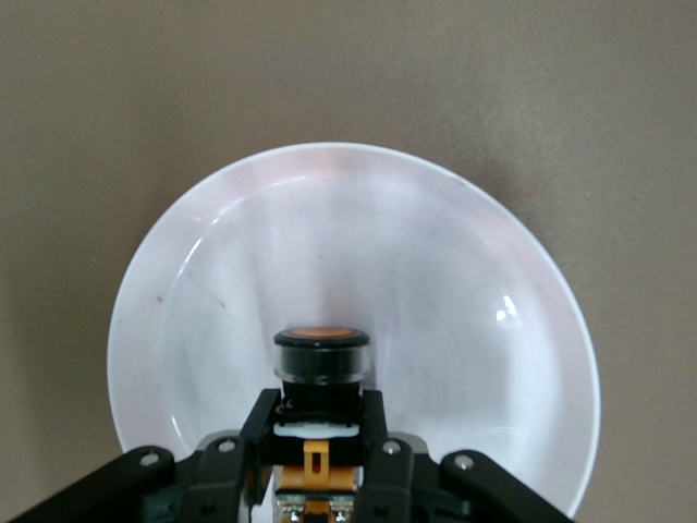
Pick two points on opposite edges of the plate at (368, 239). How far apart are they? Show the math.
Physical size: about 17.3 cm
Opposite edges: (123, 280), (591, 347)
Apparent size = sqrt((591 - 123)^2 + (347 - 280)^2) = 473 px
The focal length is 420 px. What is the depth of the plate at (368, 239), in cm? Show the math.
Depth = focal length * physical size / apparent size = 420 * 17.3 / 473 = 15.4 cm
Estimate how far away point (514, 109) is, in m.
0.147
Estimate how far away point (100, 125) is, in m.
0.179
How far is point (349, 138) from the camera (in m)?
0.159
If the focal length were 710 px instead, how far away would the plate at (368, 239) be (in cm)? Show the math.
Depth = focal length * physical size / apparent size = 710 * 17.3 / 473 = 26.0 cm
